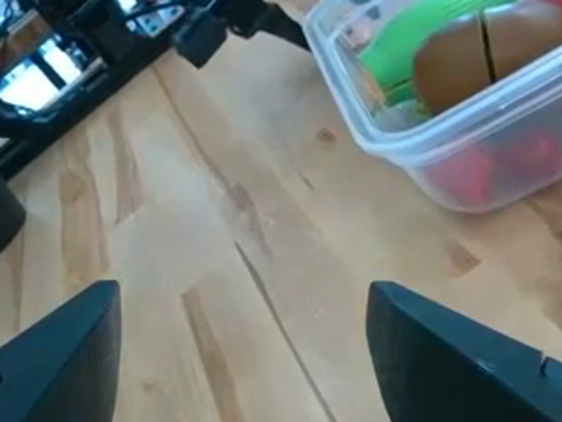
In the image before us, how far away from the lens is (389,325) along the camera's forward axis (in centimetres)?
10.0

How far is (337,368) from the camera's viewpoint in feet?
0.866

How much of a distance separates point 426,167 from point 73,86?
0.568 metres

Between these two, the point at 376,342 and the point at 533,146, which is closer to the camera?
the point at 376,342

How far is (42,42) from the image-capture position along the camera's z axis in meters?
1.600

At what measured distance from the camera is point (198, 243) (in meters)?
0.385

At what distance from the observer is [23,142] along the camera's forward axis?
69.4 cm

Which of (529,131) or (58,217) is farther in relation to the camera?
(58,217)

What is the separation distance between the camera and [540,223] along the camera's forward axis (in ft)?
0.860

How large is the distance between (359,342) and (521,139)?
105 mm

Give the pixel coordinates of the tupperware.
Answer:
(551,47)

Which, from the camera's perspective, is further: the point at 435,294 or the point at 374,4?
the point at 374,4

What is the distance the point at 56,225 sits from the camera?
524 mm

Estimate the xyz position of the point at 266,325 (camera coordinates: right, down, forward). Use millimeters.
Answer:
(-8, 57, 304)

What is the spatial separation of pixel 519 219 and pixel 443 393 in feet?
0.660

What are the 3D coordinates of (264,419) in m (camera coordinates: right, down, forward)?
(-0.008, 0.090, 0.266)

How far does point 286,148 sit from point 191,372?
0.166 meters

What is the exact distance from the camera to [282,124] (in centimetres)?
43.0
